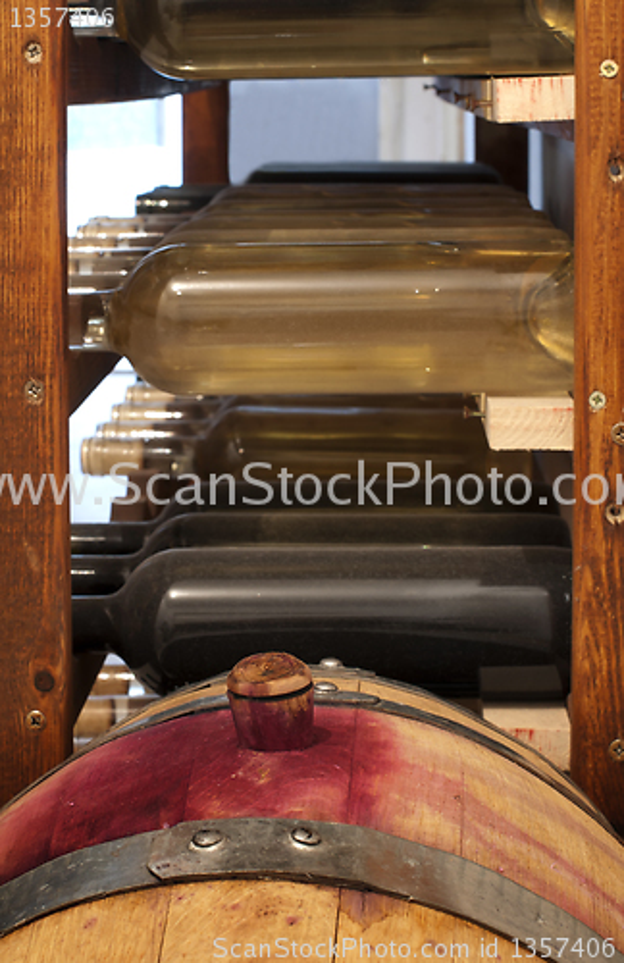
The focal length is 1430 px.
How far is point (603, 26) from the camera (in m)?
0.640
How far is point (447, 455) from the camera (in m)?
0.932
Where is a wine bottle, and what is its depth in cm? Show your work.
Location: (334, 611)
Edge pixels: (76, 615), (569, 603)
Size in the image = √((569 - 76)² + (615 - 603)²) = 493 px
Real size ≈ 25.0 cm
Distance = focal length · real size / size in the image = 1430 · 25.0 / 493 = 72.5 cm
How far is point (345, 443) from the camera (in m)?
0.946
